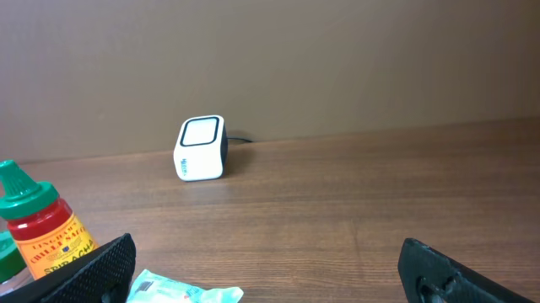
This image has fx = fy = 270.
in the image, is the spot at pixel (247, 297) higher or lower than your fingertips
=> lower
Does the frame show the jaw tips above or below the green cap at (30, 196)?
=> below
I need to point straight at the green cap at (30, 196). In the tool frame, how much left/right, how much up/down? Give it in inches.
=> left 7.8 in and down 2.3 in
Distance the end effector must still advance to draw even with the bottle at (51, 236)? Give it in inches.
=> 4.3 in
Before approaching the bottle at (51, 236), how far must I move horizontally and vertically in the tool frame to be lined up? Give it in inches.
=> left 7.4 in and down 3.7 in
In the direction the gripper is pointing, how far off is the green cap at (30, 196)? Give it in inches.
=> 4.6 in
